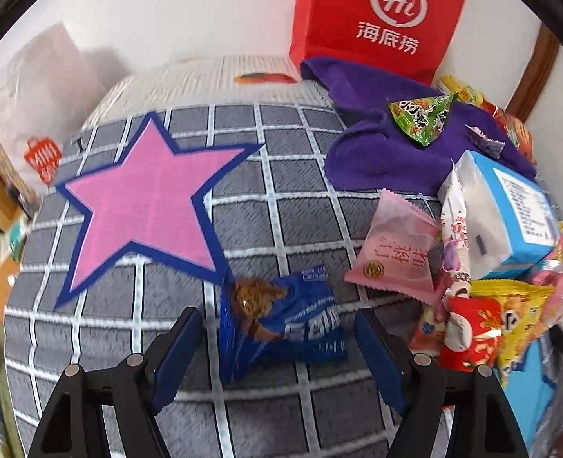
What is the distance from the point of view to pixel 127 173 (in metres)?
0.161

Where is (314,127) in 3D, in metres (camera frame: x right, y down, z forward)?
(0.030, -0.094, 0.208)

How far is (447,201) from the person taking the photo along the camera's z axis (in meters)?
0.125

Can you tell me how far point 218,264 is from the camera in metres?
0.130

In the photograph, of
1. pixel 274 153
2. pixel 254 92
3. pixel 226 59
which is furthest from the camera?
pixel 226 59

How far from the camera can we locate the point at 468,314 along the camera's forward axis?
0.096m

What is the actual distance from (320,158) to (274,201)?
5.8 centimetres

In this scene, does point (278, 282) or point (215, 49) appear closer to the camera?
point (278, 282)

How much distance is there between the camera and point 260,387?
0.097 m

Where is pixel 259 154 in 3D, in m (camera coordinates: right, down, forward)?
(-0.017, -0.059, 0.182)

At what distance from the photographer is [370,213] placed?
162mm

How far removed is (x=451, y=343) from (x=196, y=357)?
0.136m

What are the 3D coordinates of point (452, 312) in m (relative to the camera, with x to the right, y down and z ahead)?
(0.091, 0.042, 0.098)

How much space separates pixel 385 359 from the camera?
0.073 meters

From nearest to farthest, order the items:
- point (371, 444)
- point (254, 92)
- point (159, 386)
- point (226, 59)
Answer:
point (159, 386)
point (371, 444)
point (254, 92)
point (226, 59)

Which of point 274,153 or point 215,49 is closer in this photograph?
point 274,153

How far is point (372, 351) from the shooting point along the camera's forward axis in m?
0.084

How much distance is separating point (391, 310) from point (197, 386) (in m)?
0.114

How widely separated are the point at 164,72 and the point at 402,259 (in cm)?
39.3

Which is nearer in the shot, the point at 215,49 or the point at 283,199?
the point at 283,199

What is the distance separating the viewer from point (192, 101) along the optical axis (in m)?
0.225
